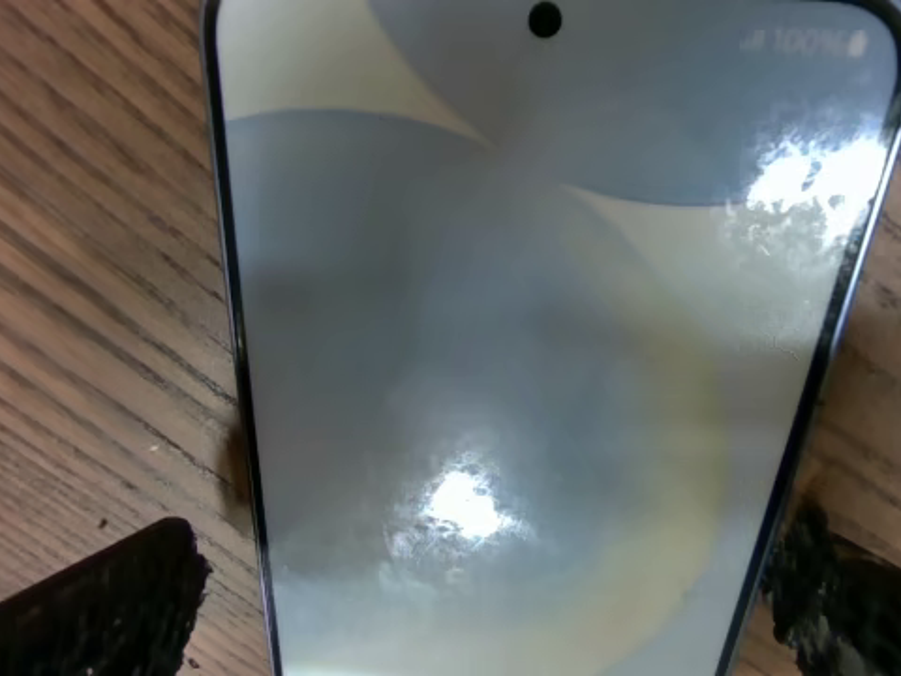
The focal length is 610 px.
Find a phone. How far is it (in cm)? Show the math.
Pixel: (537, 340)
Edge pixels: (235, 338), (838, 338)
Size in pixels = 838 - 235 = 603 px
True size ≈ 7.9 cm
Depth = focal length × true size / size in pixels = 610 × 7.9 / 603 = 8.0 cm
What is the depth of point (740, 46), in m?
0.061
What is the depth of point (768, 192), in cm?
6.7
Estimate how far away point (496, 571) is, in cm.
9.1
